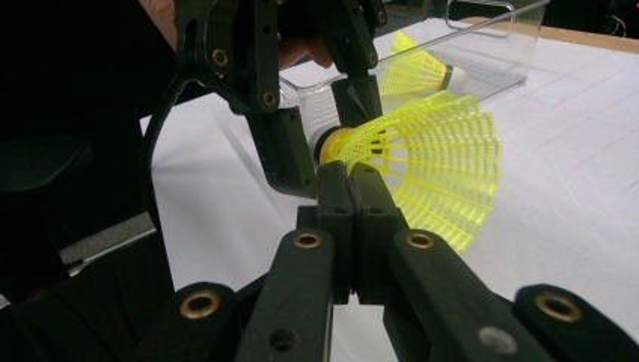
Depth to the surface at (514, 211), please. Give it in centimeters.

Roughly 20.6 cm from the viewpoint.

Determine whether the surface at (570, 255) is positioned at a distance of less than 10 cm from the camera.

No.

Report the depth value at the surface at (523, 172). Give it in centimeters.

Its depth is about 23.2 cm.

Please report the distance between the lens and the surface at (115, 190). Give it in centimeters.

Maybe 106.1 cm.

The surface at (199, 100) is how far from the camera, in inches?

16.9 in, roughly.

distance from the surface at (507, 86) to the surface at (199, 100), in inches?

Around 14.1 in.

